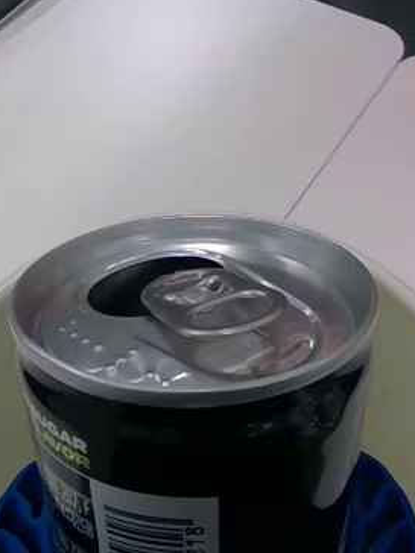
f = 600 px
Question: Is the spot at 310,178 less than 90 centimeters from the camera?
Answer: yes

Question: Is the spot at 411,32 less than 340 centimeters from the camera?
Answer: yes

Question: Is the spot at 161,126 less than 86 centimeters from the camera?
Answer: yes

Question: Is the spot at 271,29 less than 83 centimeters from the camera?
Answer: yes

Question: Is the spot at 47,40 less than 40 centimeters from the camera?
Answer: no

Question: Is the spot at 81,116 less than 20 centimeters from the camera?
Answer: no

